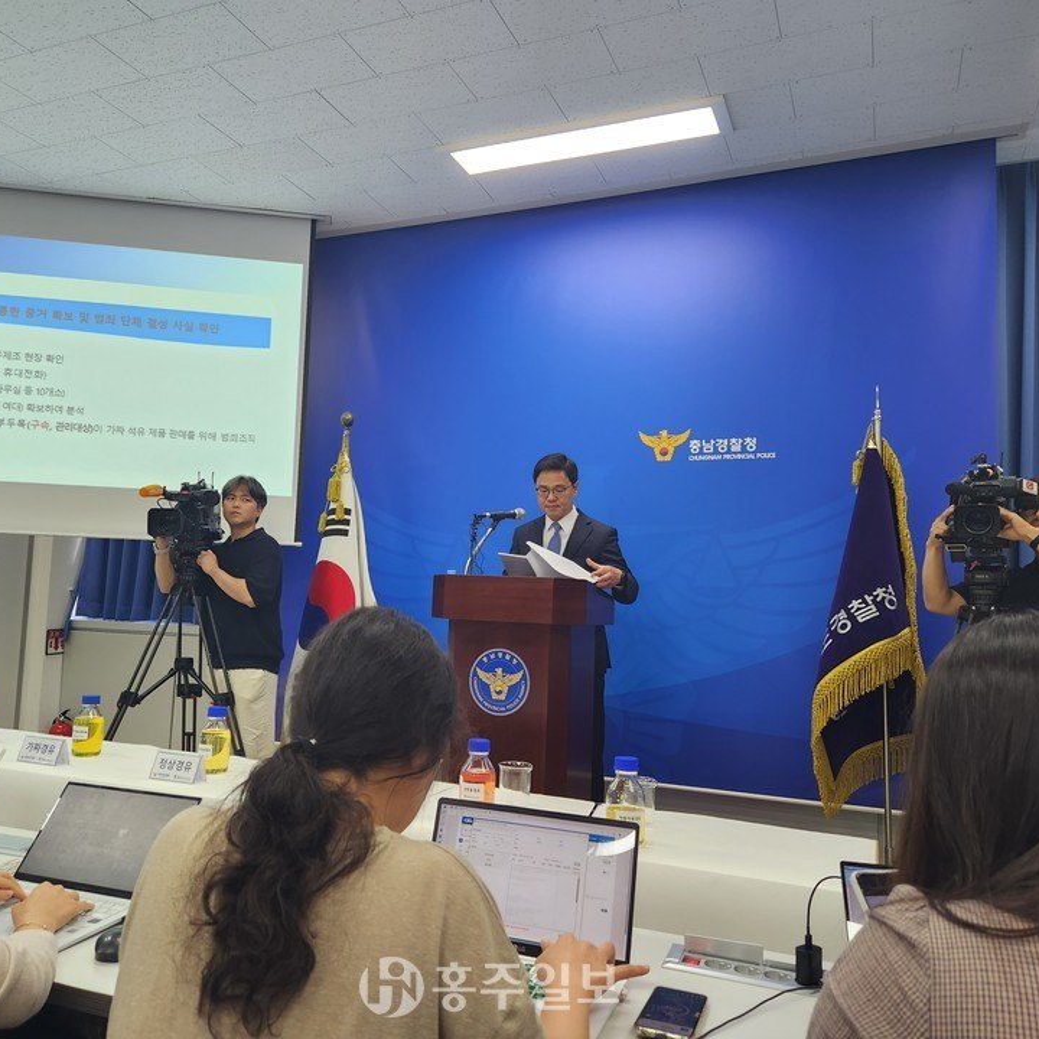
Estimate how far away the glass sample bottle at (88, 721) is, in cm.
283.7
